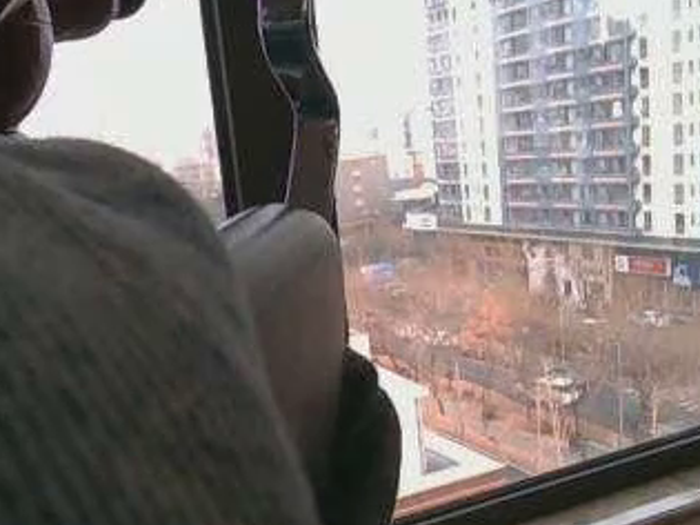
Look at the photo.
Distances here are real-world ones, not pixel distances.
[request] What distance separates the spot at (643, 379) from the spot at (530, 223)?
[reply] 0.40 meters
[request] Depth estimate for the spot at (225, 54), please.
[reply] 1.23 meters
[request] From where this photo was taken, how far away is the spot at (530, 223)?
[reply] 1.50 meters
